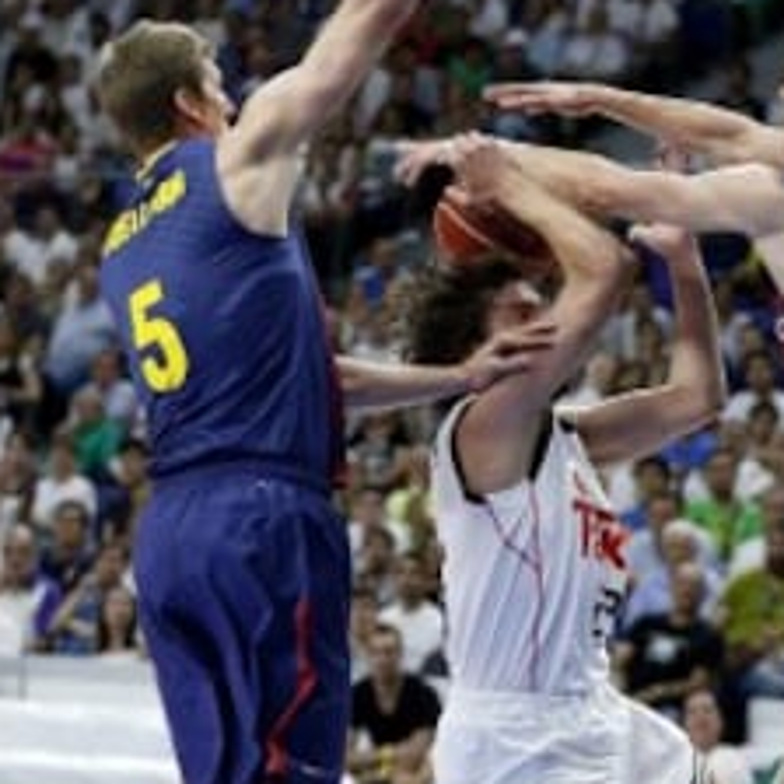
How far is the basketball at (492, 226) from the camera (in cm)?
782.0
